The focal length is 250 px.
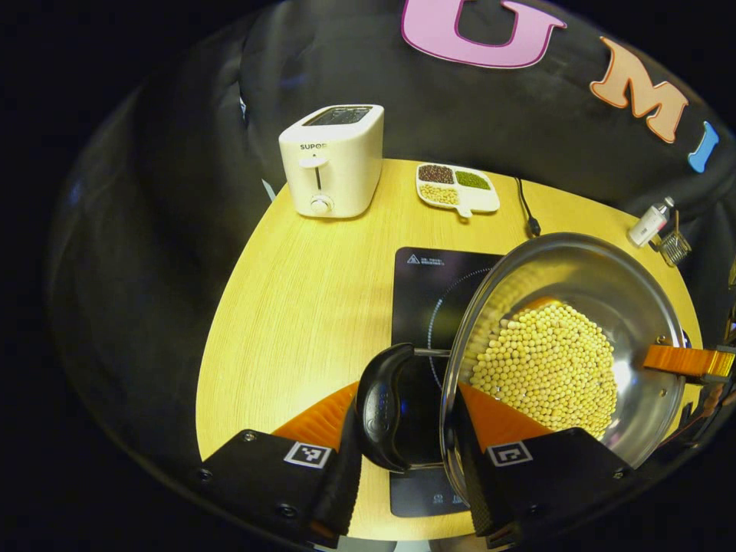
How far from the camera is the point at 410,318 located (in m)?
0.207

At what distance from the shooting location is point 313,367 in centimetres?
21.6

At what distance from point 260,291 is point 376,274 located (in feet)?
0.453

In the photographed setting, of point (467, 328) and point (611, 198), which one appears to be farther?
point (611, 198)

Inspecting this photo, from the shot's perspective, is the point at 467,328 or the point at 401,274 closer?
the point at 467,328

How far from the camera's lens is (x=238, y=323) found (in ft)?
0.790

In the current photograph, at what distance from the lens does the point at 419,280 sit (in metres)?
0.232

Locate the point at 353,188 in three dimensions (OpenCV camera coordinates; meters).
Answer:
(-0.023, -0.128, 0.302)

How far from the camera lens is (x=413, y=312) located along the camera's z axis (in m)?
0.211

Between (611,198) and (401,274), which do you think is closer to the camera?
(401,274)

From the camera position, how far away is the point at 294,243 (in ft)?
1.021

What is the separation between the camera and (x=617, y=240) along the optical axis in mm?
333

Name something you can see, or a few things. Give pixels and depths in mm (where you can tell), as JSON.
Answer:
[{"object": "white toaster", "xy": [333, 161], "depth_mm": 257}, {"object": "round wooden table", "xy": [287, 307], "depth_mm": 255}, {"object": "wire basket", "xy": [674, 247]}, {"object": "small bottle", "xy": [651, 222]}, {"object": "steel pot", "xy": [632, 307]}, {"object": "black cable", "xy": [533, 228]}]

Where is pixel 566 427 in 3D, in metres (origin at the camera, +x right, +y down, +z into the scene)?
(0.160, 0.150, 0.117)

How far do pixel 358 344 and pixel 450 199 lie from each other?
0.281 m

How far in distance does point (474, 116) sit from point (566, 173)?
27.3cm

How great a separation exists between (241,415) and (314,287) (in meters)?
0.178

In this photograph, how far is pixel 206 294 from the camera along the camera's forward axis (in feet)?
1.715
